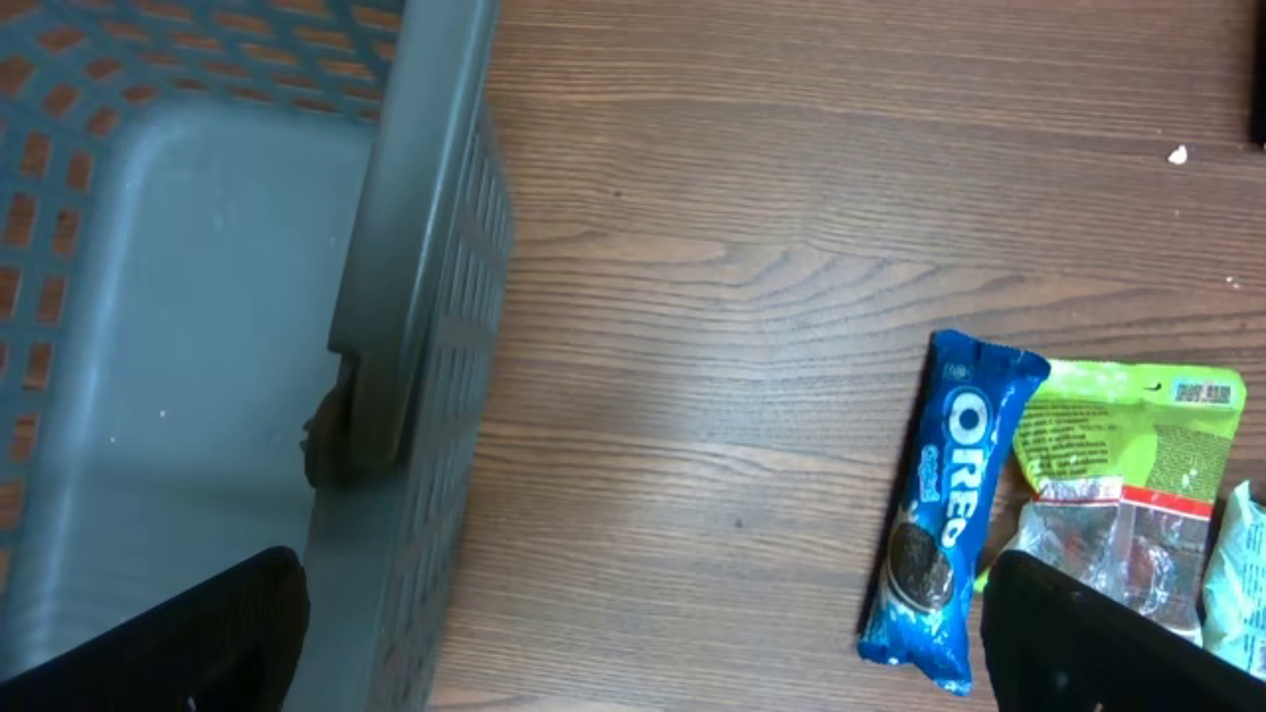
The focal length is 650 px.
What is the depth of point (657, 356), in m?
0.392
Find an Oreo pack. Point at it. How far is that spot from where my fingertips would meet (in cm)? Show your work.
Where the fingertips would meet: at (628, 585), depth: about 9.5 cm
Oreo pack: at (986, 376), depth: about 35.9 cm
Ahead = object depth - fingertip depth = 35.9 - 9.5 = 26.4 cm
Right of the fingertips: about 19.8 cm
Down from the fingertips: about -2.3 cm
Distance = sqrt(ahead^2 + right^2 + down^2) = sqrt(26.4^2 + 19.8^2 + (-2.3)^2) = 33.1 cm
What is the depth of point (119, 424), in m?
0.358
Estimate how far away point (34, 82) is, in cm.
30.7
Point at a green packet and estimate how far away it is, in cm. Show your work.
Location: (1128, 426)
Opposite edges: (1023, 469), (1211, 505)
Size in pixels = sqrt((1211 - 1023)^2 + (505 - 469)^2) = 191 px
Physical size: about 10.6 cm
Distance from the camera = focal length * physical size / size in pixels = 650 * 10.6 / 191 = 36.1 cm
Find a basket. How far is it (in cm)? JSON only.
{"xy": [258, 200], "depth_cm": 36.9}
